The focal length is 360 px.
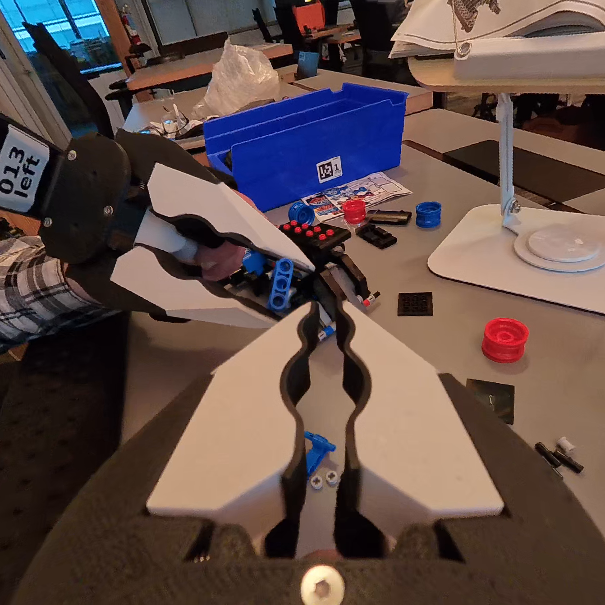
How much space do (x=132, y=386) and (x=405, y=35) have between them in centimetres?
38.6

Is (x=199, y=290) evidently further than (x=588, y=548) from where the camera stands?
Yes

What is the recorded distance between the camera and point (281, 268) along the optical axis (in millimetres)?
171

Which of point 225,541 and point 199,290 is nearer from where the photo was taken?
point 225,541

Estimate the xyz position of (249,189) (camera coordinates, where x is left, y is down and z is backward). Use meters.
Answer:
(0.073, -0.157, -0.548)

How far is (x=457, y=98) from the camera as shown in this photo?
3.22 m

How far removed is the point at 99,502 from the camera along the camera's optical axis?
63 millimetres

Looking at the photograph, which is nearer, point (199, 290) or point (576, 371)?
point (199, 290)

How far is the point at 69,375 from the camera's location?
32.5cm

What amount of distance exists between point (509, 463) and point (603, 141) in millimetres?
2413

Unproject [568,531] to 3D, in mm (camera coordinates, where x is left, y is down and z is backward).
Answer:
(-44, 38, -54)

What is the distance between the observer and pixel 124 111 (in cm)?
200.9

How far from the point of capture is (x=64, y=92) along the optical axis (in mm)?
5457

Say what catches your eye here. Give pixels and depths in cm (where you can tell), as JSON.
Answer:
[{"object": "part-built model", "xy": [316, 253]}, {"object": "red wheel", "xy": [505, 339], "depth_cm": 26.4}]

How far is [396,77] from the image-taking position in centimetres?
251.2

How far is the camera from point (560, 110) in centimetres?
206.0

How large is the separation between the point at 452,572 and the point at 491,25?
14.17 inches

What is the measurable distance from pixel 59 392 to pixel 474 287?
378mm
